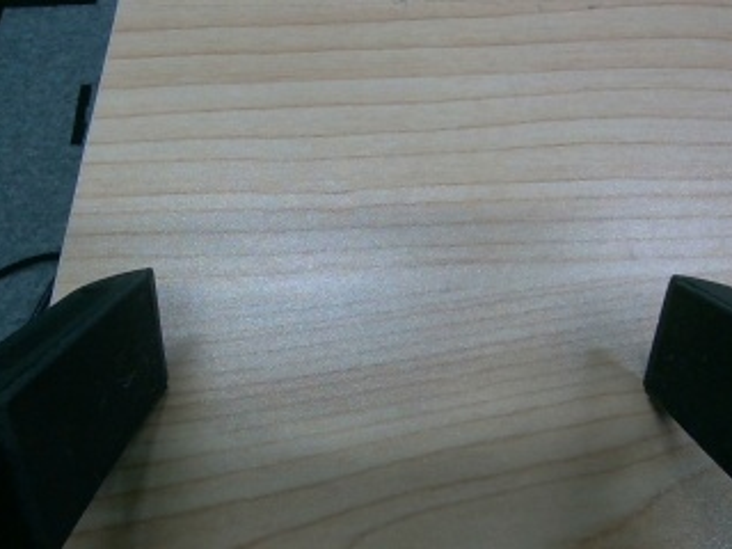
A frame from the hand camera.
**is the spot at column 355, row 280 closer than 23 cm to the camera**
Yes

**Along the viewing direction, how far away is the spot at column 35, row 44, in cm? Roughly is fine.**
About 107 cm

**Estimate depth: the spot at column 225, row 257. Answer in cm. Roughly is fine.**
About 11 cm

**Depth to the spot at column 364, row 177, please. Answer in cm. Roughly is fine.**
About 12 cm

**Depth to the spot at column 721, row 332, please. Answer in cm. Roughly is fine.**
About 7 cm

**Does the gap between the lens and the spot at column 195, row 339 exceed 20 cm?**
No

